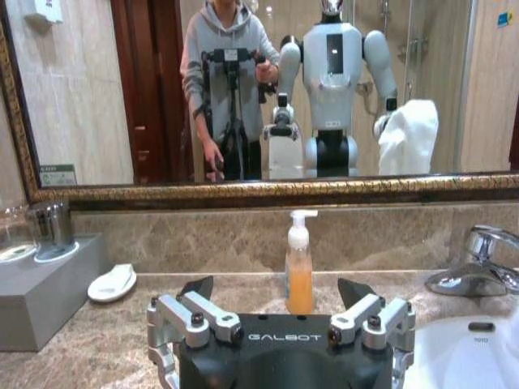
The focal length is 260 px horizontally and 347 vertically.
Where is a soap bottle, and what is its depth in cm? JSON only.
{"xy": [298, 261], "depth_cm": 41.6}
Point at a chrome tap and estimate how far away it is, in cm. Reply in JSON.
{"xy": [474, 268], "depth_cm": 41.7}
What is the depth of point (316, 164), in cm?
104.9
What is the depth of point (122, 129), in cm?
93.9
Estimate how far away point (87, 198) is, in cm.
51.4
